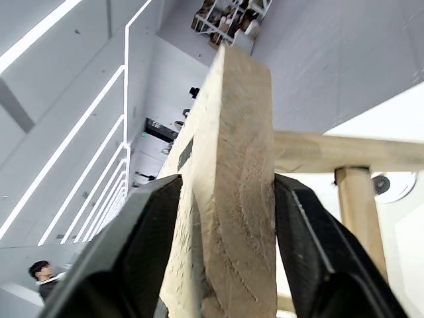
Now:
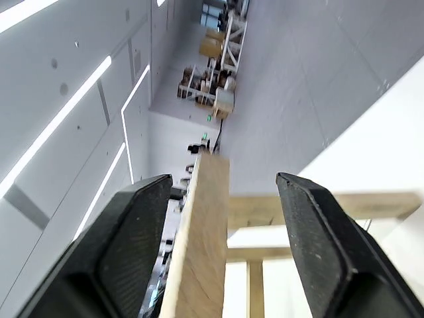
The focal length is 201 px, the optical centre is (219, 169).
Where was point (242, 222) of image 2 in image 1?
moved
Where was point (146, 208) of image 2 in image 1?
on the gripper
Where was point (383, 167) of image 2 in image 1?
out of view
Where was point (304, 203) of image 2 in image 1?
on the gripper
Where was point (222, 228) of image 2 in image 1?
moved
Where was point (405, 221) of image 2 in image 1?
out of view
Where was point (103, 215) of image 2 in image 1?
on the gripper
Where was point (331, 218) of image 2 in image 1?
on the gripper
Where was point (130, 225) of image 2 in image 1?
on the gripper
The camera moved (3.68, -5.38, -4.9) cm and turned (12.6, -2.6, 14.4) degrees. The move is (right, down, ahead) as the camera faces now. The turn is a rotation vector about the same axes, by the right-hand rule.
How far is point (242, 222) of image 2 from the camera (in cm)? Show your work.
In image 1: it moved, so can't triangulate
Estimated depth ≈ 17.2 cm
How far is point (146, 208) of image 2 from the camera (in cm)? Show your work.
In image 1: it moves with the camera, so can't triangulate
Estimated depth ≈ 7.3 cm
